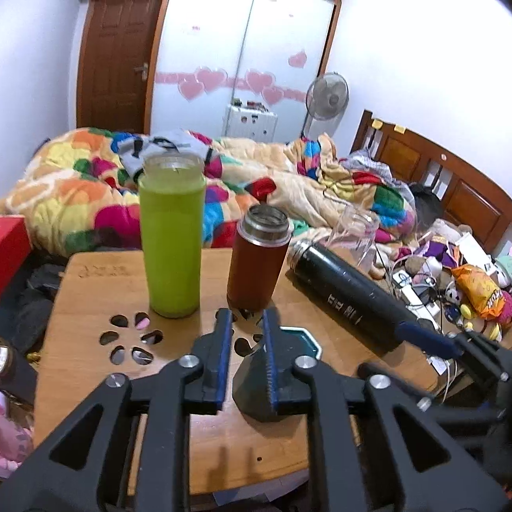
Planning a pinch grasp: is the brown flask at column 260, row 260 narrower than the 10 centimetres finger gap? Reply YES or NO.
YES
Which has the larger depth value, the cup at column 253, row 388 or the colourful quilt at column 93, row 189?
The colourful quilt is deeper.
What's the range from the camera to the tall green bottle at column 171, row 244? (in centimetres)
Looks like 21.5 centimetres.
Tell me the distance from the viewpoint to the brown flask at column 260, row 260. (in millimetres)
I'd estimate 257 millimetres.
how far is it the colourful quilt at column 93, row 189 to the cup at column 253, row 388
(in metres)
About 0.558 metres apart.
